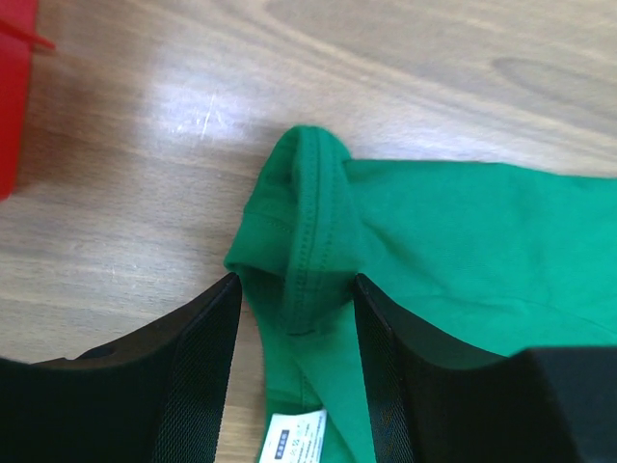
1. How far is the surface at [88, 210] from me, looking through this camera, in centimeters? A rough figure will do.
15 centimeters from the camera.
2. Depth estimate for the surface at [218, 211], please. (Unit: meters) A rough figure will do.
Roughly 0.15 meters from the viewpoint.
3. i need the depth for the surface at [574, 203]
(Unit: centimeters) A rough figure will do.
Depth: 17 centimeters.
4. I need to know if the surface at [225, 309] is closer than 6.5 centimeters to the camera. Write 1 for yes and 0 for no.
0
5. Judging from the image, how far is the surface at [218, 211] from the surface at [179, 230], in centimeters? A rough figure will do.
About 2 centimeters apart.
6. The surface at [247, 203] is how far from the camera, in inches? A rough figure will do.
6 inches or so.
